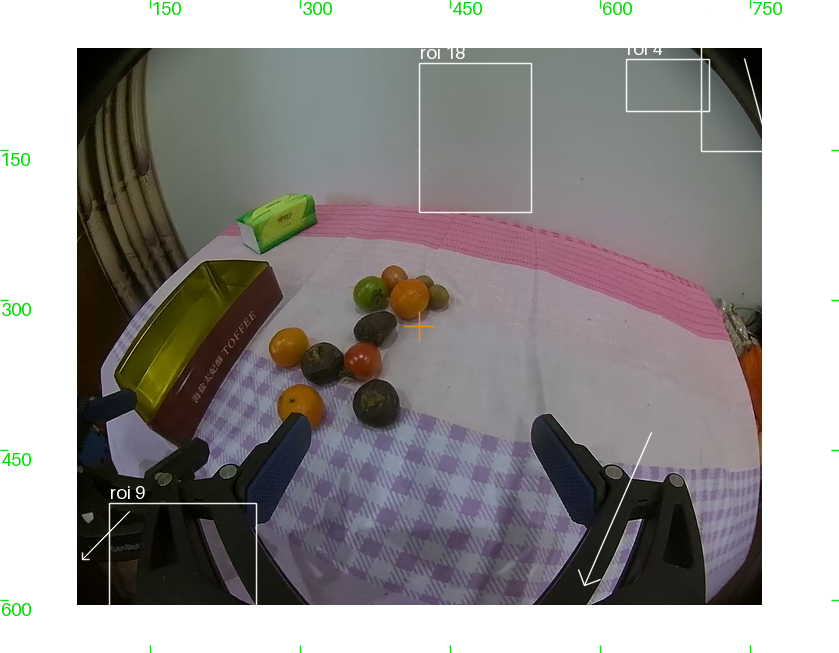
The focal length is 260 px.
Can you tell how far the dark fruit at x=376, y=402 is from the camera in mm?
187 millimeters
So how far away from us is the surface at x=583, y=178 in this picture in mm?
321 millimeters
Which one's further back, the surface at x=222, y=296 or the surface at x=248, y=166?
The surface at x=248, y=166
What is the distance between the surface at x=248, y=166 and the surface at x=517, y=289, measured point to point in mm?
703 millimeters
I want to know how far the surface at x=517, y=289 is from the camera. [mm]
304 millimeters
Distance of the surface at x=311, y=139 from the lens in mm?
401 millimeters
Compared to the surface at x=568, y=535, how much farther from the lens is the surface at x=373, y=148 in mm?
271 millimeters
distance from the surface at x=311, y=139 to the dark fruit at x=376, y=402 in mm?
546 millimeters
